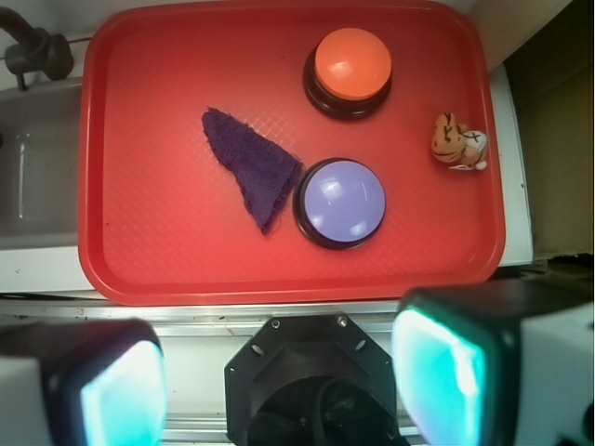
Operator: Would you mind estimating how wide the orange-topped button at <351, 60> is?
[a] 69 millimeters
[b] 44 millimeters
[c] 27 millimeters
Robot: [a]
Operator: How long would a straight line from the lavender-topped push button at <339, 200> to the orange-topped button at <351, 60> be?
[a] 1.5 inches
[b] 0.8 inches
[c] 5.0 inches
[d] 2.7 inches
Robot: [c]
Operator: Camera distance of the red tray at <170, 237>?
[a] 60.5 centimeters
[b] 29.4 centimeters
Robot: [b]
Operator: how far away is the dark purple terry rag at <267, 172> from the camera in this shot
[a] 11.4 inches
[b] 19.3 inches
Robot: [a]
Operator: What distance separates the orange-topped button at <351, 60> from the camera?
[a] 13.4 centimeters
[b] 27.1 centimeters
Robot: [b]
